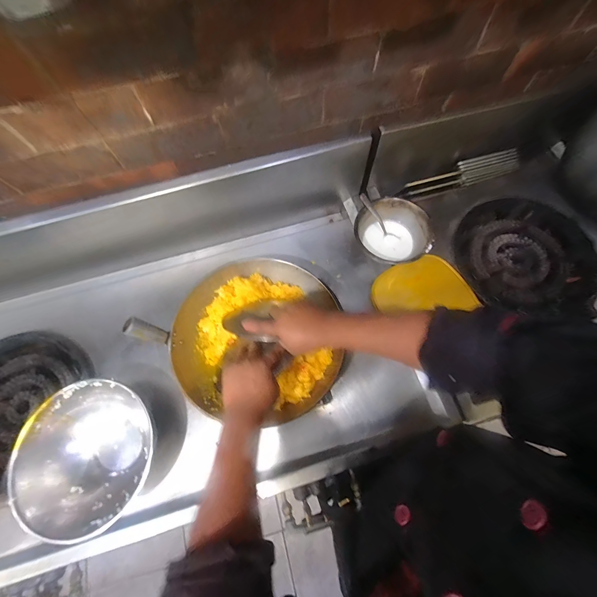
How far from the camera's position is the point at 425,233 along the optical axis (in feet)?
2.132

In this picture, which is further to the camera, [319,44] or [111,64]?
[319,44]

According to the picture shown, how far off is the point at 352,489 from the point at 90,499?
0.515 meters

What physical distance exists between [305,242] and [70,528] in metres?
0.738

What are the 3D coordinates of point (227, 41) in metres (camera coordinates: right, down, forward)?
(-0.106, -0.384, 0.417)

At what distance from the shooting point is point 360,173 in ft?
2.344

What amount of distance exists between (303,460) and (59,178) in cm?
74.1

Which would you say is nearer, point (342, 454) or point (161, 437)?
point (342, 454)

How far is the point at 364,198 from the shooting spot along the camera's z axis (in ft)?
2.177

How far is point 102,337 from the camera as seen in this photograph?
682mm

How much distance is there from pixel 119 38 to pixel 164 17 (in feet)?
0.235

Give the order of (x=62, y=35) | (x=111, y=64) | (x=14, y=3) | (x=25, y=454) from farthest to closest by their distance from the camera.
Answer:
1. (x=25, y=454)
2. (x=111, y=64)
3. (x=62, y=35)
4. (x=14, y=3)

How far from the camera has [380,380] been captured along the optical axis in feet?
2.040

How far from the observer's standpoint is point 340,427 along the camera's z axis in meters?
0.591

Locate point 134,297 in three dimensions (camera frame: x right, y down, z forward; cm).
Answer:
(-42.8, -0.3, 72.8)

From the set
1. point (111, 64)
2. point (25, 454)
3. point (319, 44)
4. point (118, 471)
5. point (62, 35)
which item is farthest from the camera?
point (118, 471)

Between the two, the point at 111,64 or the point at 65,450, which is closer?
the point at 111,64

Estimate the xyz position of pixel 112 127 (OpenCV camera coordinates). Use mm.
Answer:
(-324, -299, 488)

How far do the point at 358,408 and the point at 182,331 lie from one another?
406mm

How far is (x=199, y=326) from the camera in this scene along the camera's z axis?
0.613 m

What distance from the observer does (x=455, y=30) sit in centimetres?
49.8

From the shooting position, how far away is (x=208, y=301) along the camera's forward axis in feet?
2.033

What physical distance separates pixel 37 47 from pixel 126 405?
591 millimetres
